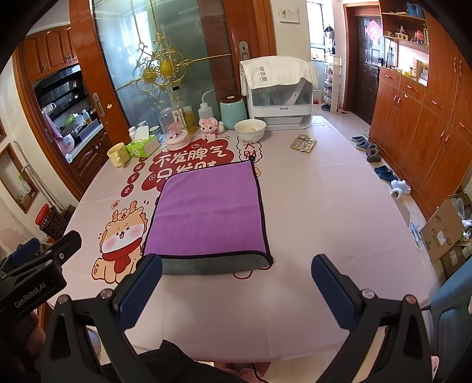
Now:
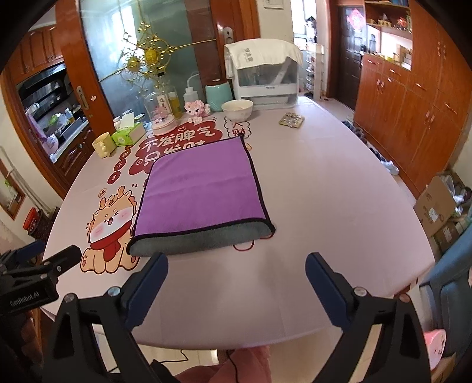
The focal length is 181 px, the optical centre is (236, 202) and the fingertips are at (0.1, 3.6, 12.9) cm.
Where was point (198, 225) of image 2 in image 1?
[203, 252]
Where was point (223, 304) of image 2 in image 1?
[219, 325]
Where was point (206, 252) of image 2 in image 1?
[208, 277]
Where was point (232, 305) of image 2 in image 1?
[227, 327]
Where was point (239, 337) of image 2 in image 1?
[230, 355]
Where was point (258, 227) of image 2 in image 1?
[257, 259]
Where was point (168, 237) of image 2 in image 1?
[174, 259]
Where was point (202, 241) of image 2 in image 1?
[204, 266]
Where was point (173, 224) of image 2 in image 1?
[180, 247]
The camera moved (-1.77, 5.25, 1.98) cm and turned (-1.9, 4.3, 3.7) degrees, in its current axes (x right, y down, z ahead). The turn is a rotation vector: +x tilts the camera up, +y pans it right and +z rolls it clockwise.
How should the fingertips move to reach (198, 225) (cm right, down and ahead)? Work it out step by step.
Match in image 1: (203, 252)
Lens distortion: small
Without the rotation = (203, 252) rotated by (1.9, -4.3, -3.7) degrees = (192, 249)
Parallax in y = 249 - 225 = 24 px
Pixels from centre = 249 - 202 = 47 px
Depth = (focal length × move down - pixels from centre × move ahead) / parallax = (181 × 5.25 - 47 × 1.98) / 24 = (950.25 - 93.06) / 24 = 857.19 / 24 = 35.7 cm
Right of the camera = (x - centre x) × depth / focal length = (198 - 236) × 35.7 / 181 = -7.5 cm
Down from the camera = (y - centre y) × depth / focal length = (225 - 202) × 35.7 / 181 = 4.5 cm
Offset = (right, down, depth) - fingertips = (-7.5, 4.5, 35.7) - (0.1, 3.6, 12.9) = (-7.6, 0.9, 22.8) cm
Would closing now pinch that exact spot? no
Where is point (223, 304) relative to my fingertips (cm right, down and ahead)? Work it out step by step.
Match in image 1: (219, 325)
Lens distortion: too large to triangulate
Estimated depth ≈ 25.7 cm
Right of the camera ≈ -2.2 cm
Down from the camera ≈ 16.5 cm
Offset = (right, down, depth) - fingertips = (-2.2, 16.5, 25.7) - (0.1, 3.6, 12.9) = (-2.3, 12.9, 12.8) cm
Would closing now pinch that exact spot? no
